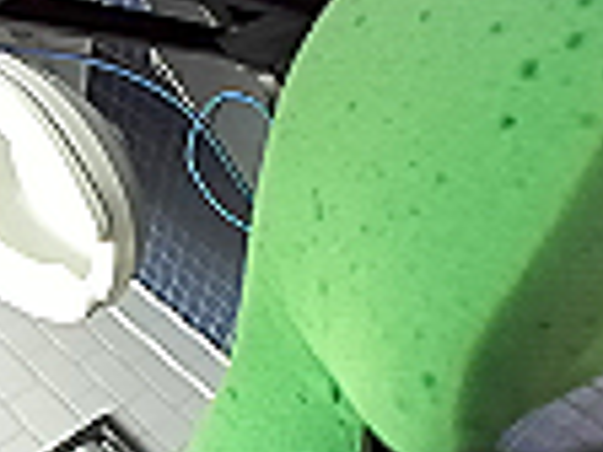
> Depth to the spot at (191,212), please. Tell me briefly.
Maybe 42.2 inches.
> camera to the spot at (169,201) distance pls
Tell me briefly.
43.2 inches from the camera.
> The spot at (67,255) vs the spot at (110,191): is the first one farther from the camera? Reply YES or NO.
YES.
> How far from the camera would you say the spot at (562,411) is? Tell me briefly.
Around 28.5 inches.
